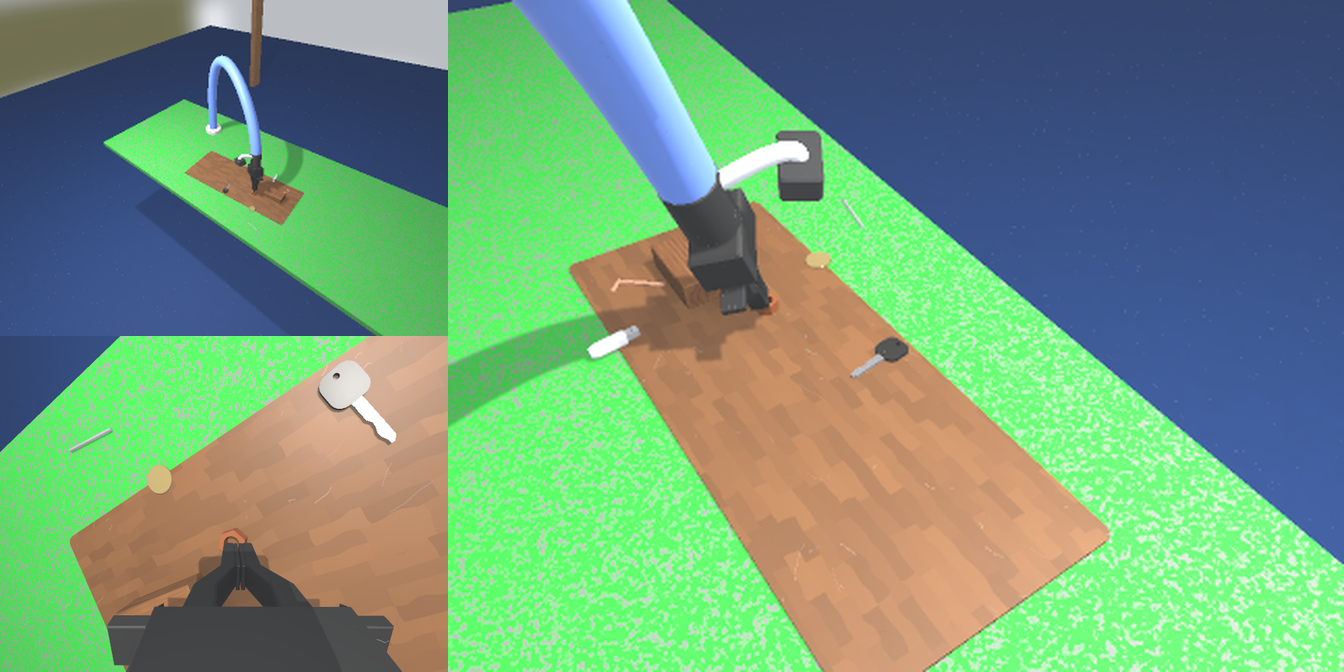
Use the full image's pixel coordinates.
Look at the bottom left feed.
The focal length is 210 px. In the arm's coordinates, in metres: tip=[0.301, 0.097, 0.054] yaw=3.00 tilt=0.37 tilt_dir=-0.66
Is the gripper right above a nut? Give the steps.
Nut: at (234, 532)
Going straight down, the gripper lands at: (240, 550)
Error right in the picture ≈ -0.005 m
Error up in the picture ≈ 0.013 m
Picture right, in the arm's axes = (cos(yaw), sin(yaw)) = (cos(3.00), sin(3.00)) = (-0.990, 0.141)
Picture up, in the arm's axes = (-sin(yaw), cos(yaw)) = (-0.141, -0.990)
Move = error right × picture right + error up × picture up = -0.005 × (-0.990, 0.141) + 0.013 × (-0.141, -0.990) = (0.003, -0.014) m
Target = tip + move = (0.301, 0.097) + (0.003, -0.014) = (0.304, 0.083) m
Distance to move = √(0.003² + (-0.014)²) = 0.014 m
Lined up (within 0.02 m)? 0.014 < 0.02, so yes
